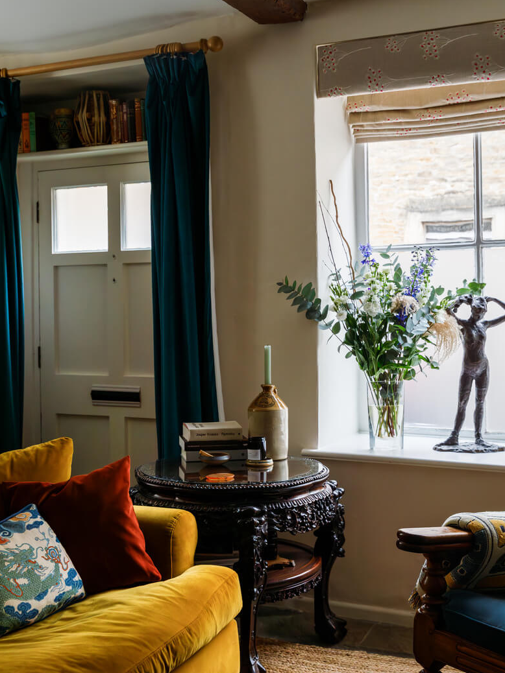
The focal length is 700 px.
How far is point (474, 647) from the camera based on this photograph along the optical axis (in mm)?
1728

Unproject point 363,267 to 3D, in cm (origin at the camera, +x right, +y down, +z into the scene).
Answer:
(47, -29, 294)

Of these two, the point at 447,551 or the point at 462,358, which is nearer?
the point at 447,551

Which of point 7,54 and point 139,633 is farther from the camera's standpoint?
point 7,54

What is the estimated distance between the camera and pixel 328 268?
2846 mm

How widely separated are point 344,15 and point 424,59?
37cm

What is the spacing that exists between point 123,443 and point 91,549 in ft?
4.34

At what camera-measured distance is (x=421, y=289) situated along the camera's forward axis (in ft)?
9.11

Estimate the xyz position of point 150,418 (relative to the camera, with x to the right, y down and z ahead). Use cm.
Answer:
(-46, 37, 315)

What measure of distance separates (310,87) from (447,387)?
1352 millimetres

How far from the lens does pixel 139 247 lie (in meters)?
3.20

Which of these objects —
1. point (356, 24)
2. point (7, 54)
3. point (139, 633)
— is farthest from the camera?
point (7, 54)

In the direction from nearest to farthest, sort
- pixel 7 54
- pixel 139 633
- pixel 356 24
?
pixel 139 633, pixel 356 24, pixel 7 54

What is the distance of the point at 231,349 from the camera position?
2.91m

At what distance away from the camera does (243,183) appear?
287cm

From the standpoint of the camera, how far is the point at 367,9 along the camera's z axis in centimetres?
267

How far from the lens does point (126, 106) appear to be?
3.11 metres

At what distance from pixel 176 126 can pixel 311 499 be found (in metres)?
1.56

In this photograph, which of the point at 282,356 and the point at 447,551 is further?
the point at 282,356

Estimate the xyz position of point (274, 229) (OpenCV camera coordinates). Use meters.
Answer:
(0.09, -0.43, 2.81)

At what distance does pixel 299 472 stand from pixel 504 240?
1.33 metres

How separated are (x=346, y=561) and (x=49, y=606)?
1.35 meters

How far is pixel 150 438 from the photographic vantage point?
3.18 metres
